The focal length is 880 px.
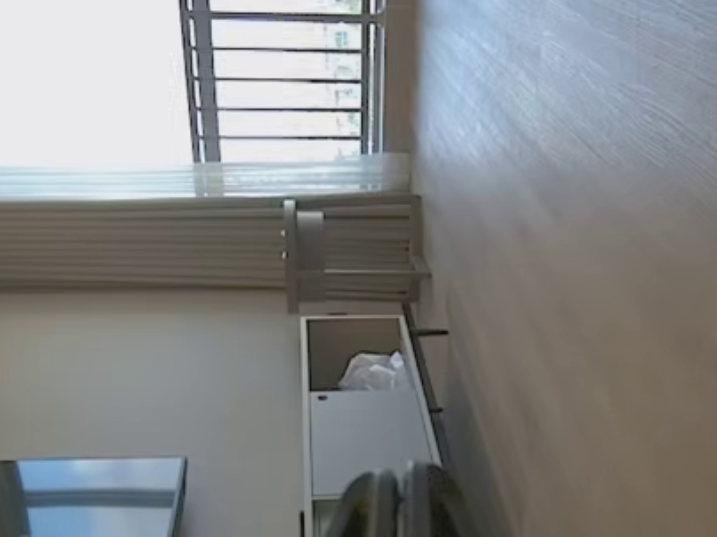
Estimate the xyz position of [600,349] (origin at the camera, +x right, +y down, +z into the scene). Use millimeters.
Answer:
(394, 132, 1405)

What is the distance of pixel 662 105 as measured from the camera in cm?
115.7

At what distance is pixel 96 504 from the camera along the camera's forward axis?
2366mm

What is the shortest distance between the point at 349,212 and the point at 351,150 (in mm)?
544

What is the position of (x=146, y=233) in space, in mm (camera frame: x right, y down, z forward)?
(-845, -133, 3571)

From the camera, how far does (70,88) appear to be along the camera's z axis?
11.889 feet

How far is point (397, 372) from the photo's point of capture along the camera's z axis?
242.9cm

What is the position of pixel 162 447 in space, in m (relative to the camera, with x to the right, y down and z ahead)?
(-0.605, 0.556, 2.699)

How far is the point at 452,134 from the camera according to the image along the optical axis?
2632mm

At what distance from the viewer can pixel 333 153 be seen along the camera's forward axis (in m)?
3.693

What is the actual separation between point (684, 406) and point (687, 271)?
17.2cm

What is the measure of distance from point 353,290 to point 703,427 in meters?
2.361

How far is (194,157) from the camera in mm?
3754

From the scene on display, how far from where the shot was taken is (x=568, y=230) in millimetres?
1551

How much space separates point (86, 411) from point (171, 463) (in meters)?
0.527

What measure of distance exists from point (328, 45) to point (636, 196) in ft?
8.314

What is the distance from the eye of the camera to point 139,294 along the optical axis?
3646mm
